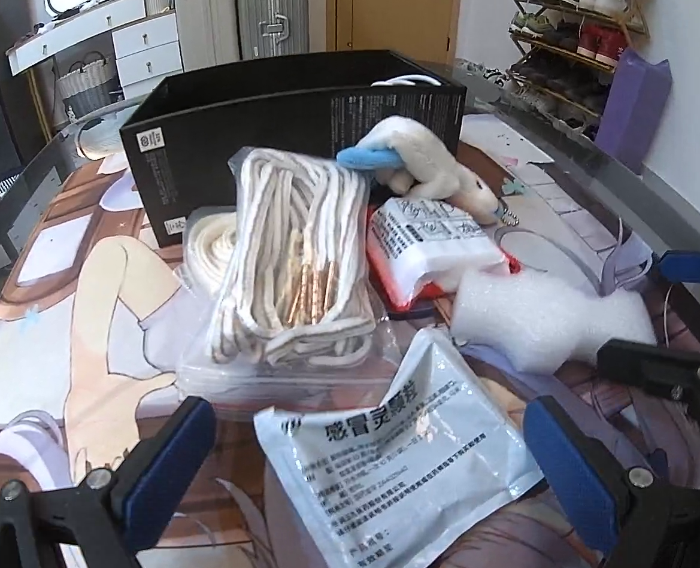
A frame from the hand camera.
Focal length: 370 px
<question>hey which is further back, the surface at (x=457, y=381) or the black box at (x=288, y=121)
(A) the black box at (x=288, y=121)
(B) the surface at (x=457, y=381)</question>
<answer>(A)</answer>
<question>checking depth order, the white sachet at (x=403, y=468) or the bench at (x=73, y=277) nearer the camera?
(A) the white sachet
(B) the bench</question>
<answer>(A)</answer>
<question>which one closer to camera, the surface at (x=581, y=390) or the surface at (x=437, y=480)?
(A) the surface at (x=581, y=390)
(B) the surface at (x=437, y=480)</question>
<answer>(B)</answer>
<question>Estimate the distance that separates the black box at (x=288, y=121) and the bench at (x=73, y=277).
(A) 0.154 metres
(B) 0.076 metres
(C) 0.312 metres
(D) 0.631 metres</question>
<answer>(A)</answer>
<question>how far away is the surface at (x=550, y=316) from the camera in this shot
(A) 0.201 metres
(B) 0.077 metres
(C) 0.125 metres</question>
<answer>(C)</answer>
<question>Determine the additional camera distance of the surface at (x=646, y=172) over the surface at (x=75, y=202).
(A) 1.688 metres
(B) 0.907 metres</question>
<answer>(B)</answer>
